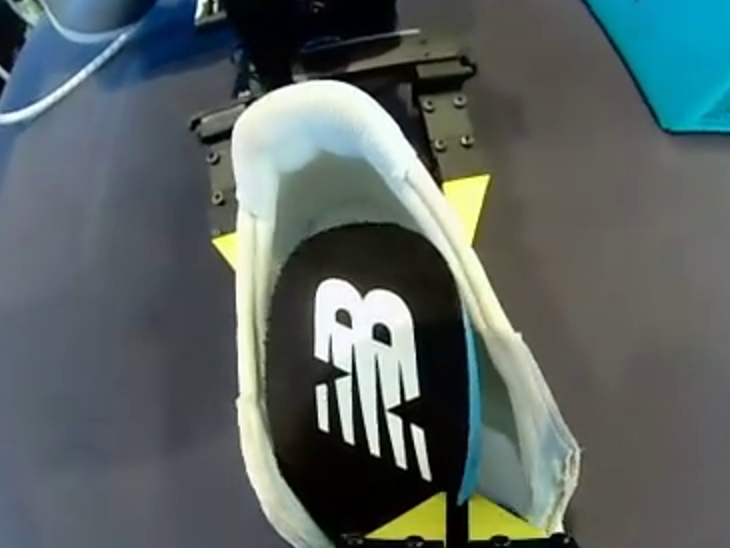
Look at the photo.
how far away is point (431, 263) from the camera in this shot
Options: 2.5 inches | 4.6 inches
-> 4.6 inches
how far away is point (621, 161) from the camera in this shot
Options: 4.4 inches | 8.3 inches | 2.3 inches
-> 8.3 inches
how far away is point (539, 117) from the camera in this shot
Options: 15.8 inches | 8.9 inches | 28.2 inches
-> 8.9 inches
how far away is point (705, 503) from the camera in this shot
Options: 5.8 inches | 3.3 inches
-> 5.8 inches
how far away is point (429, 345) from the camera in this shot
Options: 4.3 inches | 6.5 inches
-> 4.3 inches
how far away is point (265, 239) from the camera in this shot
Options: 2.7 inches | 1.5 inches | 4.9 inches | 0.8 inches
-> 4.9 inches
